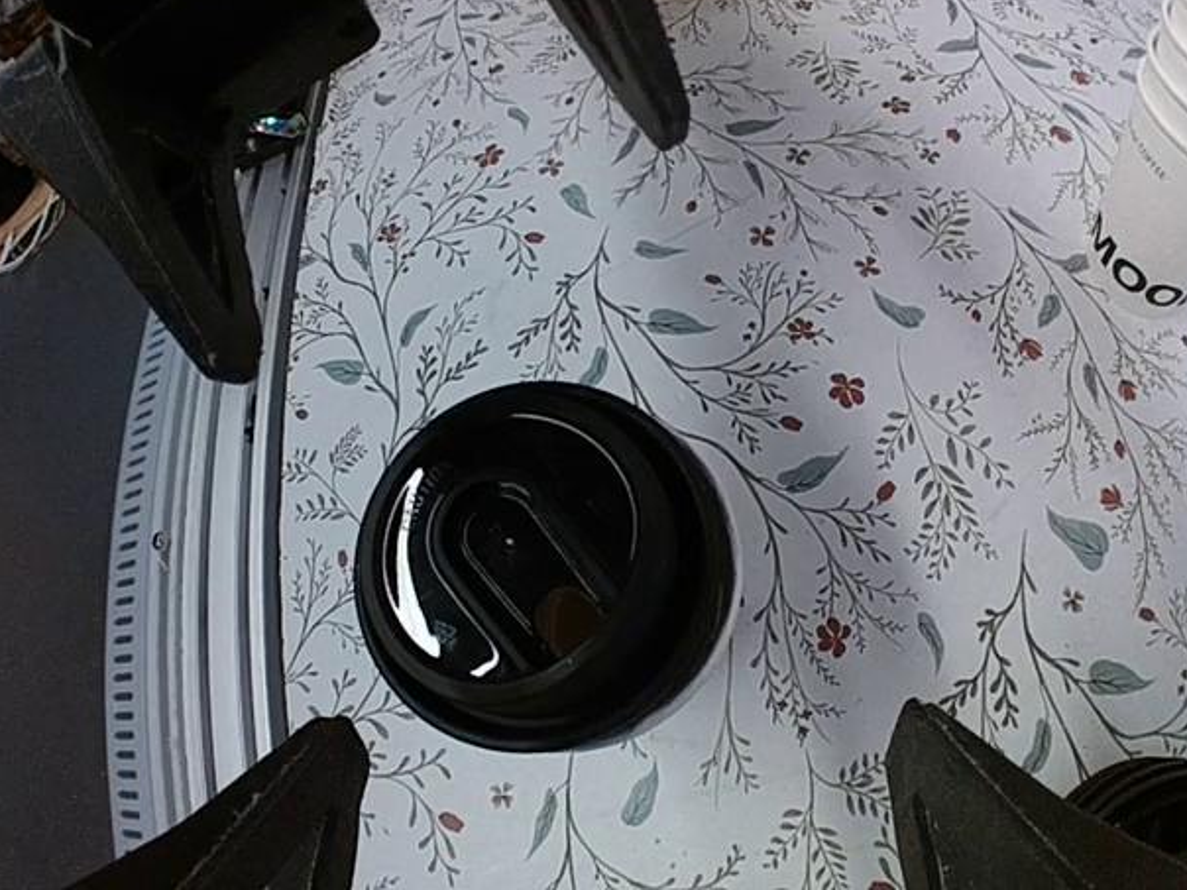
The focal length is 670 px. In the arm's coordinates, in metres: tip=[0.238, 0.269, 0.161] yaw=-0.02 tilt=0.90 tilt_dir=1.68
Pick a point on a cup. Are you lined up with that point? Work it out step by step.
Cup: pixel (1168, 221)
Spot straight below the gripper: (692, 731)
Offset right in the image: about 0.221 m
Offset up in the image: about 0.163 m
Image right, in the arm's axes = (cos(yaw), sin(yaw)) = (cos(-0.02), sin(-0.02)) = (1.000, -0.020)
Image up, in the arm's axes = (-sin(yaw), cos(yaw)) = (0.020, 1.000)
Move = offset right * image right + offset up * image up = 0.221 * (1.000, -0.020) + 0.163 * (0.020, 1.000) = (0.224, 0.159) m
Target = tip + move = (0.238, 0.269) + (0.224, 0.159) = (0.462, 0.428) m
Distance to move = sqrt(0.224^2 + 0.159^2) = 0.275 m
Lined up (within 0.02 m)? 0.275 >= 0.02, so no
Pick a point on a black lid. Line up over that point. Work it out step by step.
Black lid: pixel (547, 560)
Spot straight below the gripper: (692, 731)
Offset right in the image: about -0.022 m
Offset up in the image: about 0.041 m
Image right, in the arm's axes = (cos(yaw), sin(yaw)) = (cos(-0.02), sin(-0.02)) = (1.000, -0.020)
Image up, in the arm's axes = (-sin(yaw), cos(yaw)) = (0.020, 1.000)
Move = offset right * image right + offset up * image up = -0.022 * (1.000, -0.020) + 0.041 * (0.020, 1.000) = (-0.021, 0.041) m
Target = tip + move = (0.238, 0.269) + (-0.021, 0.041) = (0.217, 0.310) m
Distance to move = sqrt((-0.021)^2 + 0.041^2) = 0.046 m
Lined up to begin with (within 0.02 m)? 0.046 >= 0.02, so no
